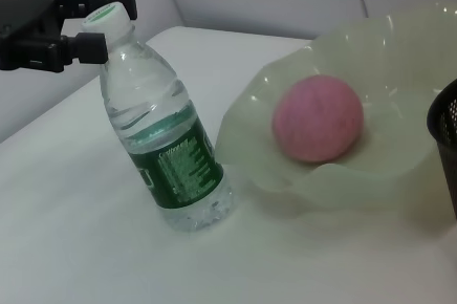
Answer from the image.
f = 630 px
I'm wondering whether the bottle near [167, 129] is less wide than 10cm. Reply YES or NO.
YES
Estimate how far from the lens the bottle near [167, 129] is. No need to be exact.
About 44cm
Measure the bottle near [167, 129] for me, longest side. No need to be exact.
About 18cm
